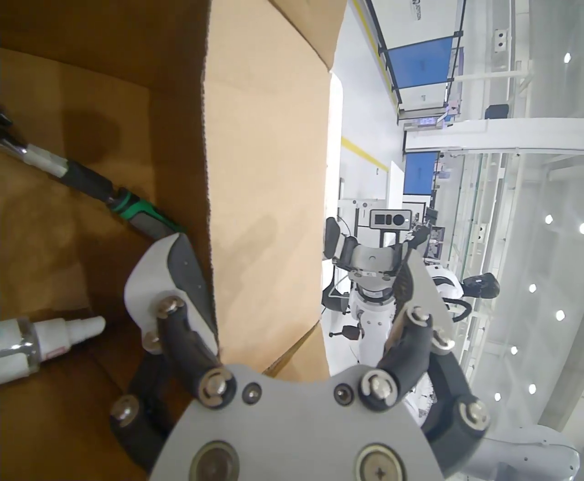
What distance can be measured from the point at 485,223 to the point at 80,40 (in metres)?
6.52

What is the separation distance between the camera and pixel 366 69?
8.726 feet

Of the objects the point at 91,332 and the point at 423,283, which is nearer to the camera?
the point at 423,283

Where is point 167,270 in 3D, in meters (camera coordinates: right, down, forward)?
(-0.050, 0.012, 0.082)

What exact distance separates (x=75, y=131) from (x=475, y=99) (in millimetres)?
6365

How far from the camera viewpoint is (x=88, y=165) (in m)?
0.17

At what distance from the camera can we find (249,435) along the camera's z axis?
0.05 metres

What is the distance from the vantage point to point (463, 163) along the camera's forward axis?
16.403 feet

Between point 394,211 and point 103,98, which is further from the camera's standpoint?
point 394,211

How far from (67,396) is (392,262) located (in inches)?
12.81

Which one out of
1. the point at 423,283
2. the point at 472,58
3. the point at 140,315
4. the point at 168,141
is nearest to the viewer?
the point at 140,315

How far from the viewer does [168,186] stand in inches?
8.20

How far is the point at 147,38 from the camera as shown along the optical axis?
128 mm

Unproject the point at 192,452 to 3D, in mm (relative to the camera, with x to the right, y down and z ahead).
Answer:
(-24, 48, 46)

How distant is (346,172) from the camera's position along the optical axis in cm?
254.4

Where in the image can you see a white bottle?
(42,337)

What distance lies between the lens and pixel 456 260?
5341mm

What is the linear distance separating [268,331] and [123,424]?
0.334ft
